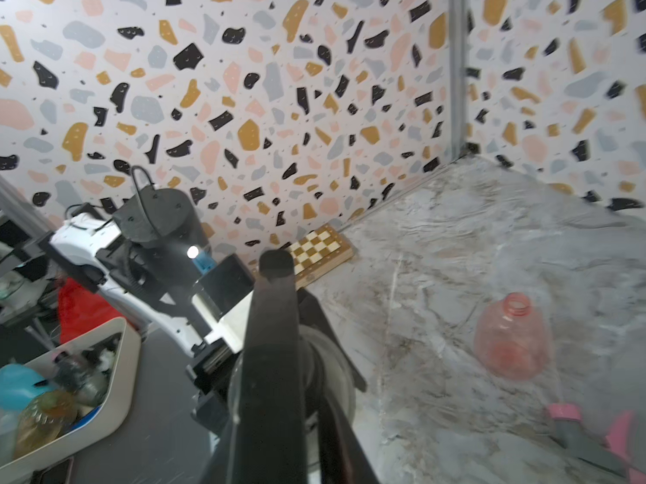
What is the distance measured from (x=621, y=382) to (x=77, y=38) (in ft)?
3.17

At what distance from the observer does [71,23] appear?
44.6cm

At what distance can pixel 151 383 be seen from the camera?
2.024ft

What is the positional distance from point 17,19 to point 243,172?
0.45 meters

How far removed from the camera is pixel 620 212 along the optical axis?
0.63 m

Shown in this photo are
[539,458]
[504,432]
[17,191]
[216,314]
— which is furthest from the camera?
[17,191]

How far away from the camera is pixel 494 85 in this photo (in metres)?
0.73

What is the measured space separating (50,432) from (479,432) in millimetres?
777

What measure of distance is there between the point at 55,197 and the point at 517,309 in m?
0.84

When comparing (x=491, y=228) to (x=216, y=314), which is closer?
(x=216, y=314)

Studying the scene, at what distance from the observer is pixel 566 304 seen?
0.52m

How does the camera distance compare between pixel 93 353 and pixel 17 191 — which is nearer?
pixel 17 191

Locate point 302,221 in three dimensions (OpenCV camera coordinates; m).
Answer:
(-0.064, -0.055, 0.835)

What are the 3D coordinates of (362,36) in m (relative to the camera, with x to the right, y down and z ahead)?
(0.085, -0.429, 0.658)

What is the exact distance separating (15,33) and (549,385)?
0.97 meters

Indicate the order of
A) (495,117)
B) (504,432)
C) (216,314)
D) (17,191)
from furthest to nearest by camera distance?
(495,117), (17,191), (504,432), (216,314)

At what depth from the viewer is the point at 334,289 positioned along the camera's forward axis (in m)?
0.67

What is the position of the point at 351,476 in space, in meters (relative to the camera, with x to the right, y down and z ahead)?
(0.006, 0.046, 0.063)

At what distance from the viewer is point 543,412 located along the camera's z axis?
1.418 feet

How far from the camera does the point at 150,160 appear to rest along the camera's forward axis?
59.7 centimetres

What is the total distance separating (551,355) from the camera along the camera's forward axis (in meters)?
0.48

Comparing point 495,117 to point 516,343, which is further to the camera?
point 495,117

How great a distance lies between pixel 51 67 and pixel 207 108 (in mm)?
274
